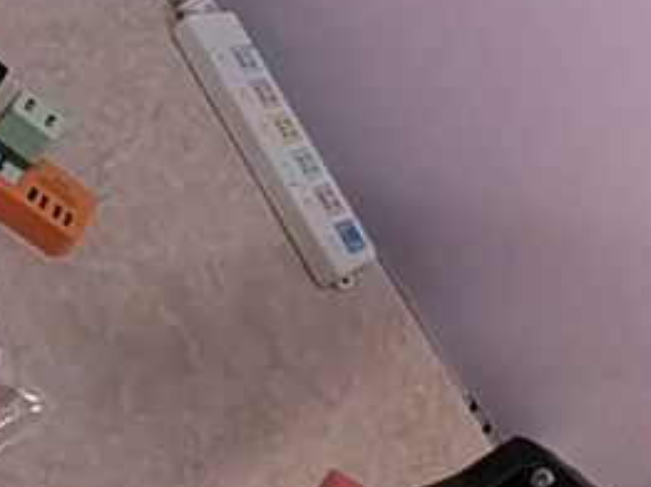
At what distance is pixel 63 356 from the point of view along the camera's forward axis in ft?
1.95

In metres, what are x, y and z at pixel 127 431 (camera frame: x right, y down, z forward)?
(-0.139, 0.134, 0.605)

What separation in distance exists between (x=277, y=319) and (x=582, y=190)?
35.3 cm

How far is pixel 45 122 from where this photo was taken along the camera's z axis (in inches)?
22.85

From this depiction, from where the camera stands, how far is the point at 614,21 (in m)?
0.83

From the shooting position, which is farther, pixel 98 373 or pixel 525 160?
pixel 525 160

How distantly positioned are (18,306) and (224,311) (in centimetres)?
19.9

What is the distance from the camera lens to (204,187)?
79.4 cm

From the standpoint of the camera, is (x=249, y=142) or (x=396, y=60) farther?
(x=396, y=60)

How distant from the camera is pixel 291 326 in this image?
791 millimetres

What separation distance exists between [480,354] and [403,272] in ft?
0.43

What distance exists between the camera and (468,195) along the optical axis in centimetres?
96.0

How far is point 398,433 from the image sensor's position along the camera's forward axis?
0.83m

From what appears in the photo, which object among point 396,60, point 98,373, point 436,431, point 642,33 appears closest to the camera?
point 98,373

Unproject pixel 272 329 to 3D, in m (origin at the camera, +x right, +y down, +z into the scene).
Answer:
(-0.047, 0.075, 0.770)

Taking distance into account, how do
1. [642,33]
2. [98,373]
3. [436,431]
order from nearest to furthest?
1. [98,373]
2. [642,33]
3. [436,431]

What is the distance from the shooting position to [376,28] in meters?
0.96

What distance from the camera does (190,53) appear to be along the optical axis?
2.826 ft

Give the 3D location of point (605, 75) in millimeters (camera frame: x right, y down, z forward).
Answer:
(284, -168, 850)

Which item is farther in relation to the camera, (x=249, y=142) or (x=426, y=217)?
(x=426, y=217)

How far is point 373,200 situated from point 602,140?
279 millimetres

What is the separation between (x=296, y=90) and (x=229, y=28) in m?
0.16

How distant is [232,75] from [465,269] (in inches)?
13.48
